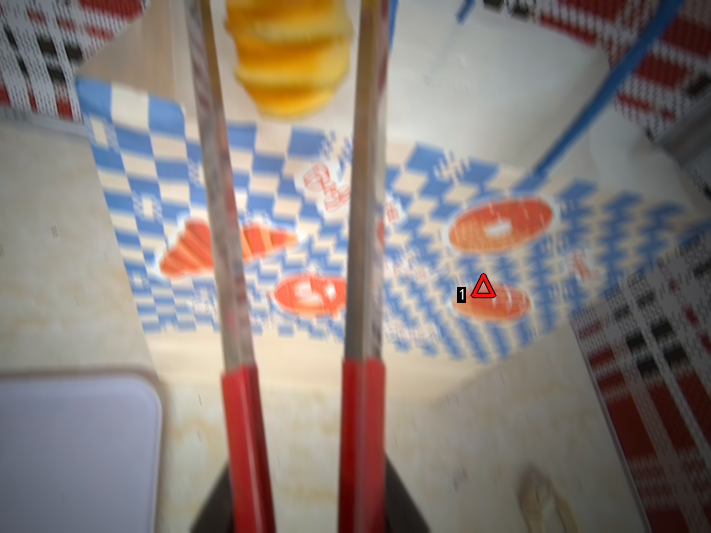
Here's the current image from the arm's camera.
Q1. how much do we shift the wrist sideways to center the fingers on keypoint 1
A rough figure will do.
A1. Roughly 4 inches right for keypoint 1.

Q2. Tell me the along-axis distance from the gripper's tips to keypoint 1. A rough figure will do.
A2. Looks like 5 inches.

